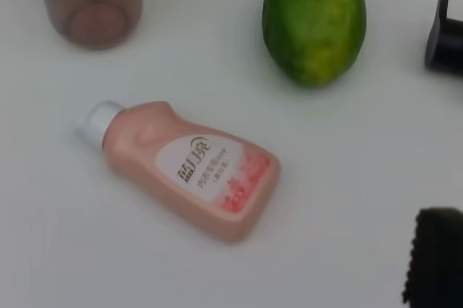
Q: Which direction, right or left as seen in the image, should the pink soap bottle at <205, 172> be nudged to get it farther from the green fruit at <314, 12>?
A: left
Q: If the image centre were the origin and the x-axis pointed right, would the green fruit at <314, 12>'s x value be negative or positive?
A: positive
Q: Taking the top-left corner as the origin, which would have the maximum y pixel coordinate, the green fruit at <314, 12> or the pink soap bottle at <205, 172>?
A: the pink soap bottle
